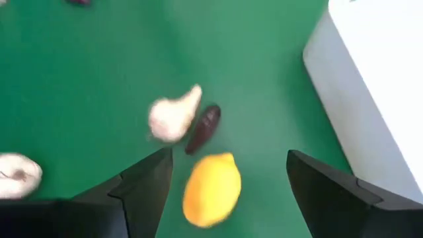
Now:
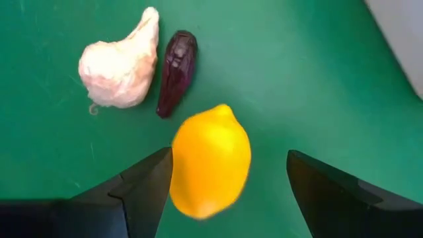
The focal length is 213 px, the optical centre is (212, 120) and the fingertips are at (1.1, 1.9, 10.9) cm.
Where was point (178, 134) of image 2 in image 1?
[196, 165]
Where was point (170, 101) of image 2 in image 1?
[195, 144]
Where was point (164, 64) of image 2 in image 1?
[198, 122]
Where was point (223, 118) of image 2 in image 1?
[227, 161]
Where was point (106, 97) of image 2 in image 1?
[160, 133]
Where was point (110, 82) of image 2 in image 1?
[166, 125]
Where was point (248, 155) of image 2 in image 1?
[239, 187]
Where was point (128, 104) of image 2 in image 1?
[171, 140]
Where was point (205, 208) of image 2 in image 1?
[204, 218]
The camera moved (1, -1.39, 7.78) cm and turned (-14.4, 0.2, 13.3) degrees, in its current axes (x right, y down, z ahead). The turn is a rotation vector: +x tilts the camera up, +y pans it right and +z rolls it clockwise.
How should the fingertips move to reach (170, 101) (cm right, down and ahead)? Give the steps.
In image 1: (195, 144)
Lens distortion: small
With the camera's turn undone = (195, 144) rotated by (14.4, -0.2, -13.3) degrees = (194, 94)
Shift in x = 194 − 170 = 24 px
Pixels from centre = 194 − 212 = -18 px
Depth = (focal length × move right − pixels from centre × move ahead) / shift = (213 × 1 − (-18) × 7.78) / 24 = (213 − (-140.04)) / 24 = 353.04 / 24 = 14.7 cm
Right of the camera = (x − centre x) × depth / focal length = (170 − 212) × 14.7 / 213 = -2.9 cm
Down from the camera = (y − centre y) × depth / focal length = (101 − 120) × 14.7 / 213 = -1.3 cm
Offset = (right, down, depth) − fingertips = (-2.9, -1.3, 14.7) − (1.1, 1.9, 10.9) = (-4.0, -3.2, 3.8) cm
Is that point where the fingertips would close? no
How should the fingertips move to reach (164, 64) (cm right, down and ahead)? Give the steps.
In image 1: (198, 122)
Lens distortion: small
With the camera's turn undone = (198, 122) rotated by (14.4, -0.2, -13.3) degrees = (191, 71)
Shift in x = 191 − 164 = 27 px
Pixels from centre = 191 − 212 = -21 px
Depth = (focal length × move right − pixels from centre × move ahead) / shift = (213 × 1 − (-21) × 7.78) / 27 = (213 − (-163.38)) / 27 = 376.38 / 27 = 13.9 cm
Right of the camera = (x − centre x) × depth / focal length = (164 − 212) × 13.9 / 213 = -3.1 cm
Down from the camera = (y − centre y) × depth / focal length = (64 − 120) × 13.9 / 213 = -3.7 cm
Offset = (right, down, depth) − fingertips = (-3.1, -3.7, 13.9) − (1.1, 1.9, 10.9) = (-4.2, -5.6, 3.0) cm
Is that point where the fingertips would close? no
